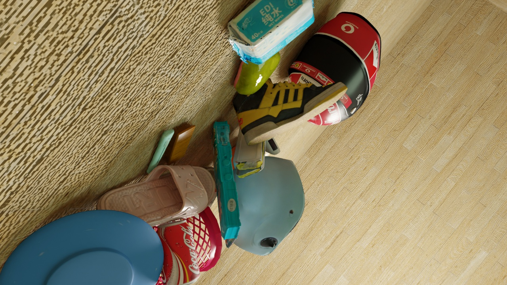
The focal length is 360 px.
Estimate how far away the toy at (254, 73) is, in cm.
66.5
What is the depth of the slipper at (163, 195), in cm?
62.3
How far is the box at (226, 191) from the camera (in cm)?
77.1
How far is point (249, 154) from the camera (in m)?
0.796
